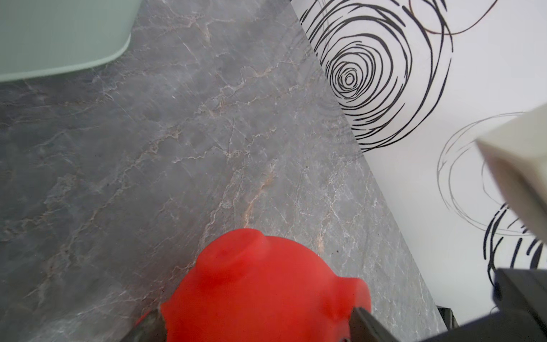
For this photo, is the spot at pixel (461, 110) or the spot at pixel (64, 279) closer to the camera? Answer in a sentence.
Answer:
Between the spot at pixel (461, 110) and the spot at pixel (64, 279), the one closer to the camera is the spot at pixel (64, 279).
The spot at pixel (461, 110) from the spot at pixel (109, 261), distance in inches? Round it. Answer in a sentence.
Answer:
The real-world distance between the spot at pixel (461, 110) and the spot at pixel (109, 261) is approximately 21 in.
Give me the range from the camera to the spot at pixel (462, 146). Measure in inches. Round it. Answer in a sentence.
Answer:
Relative to the camera, the spot at pixel (462, 146) sits at a depth of 18 in.
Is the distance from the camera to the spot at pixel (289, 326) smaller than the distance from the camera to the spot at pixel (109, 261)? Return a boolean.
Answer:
true
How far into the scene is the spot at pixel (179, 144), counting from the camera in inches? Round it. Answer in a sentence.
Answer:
Along the camera's viewing axis, the spot at pixel (179, 144) is 8 in out.
